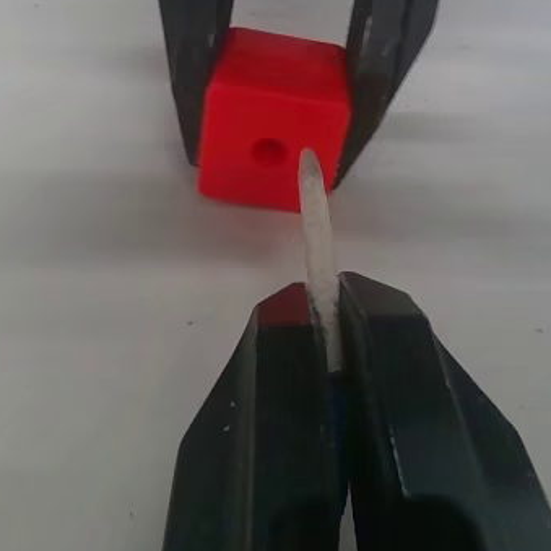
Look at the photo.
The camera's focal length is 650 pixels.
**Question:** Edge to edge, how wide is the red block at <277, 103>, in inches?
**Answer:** About 1.0in

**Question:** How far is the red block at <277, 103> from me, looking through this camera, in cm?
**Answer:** About 11.7cm

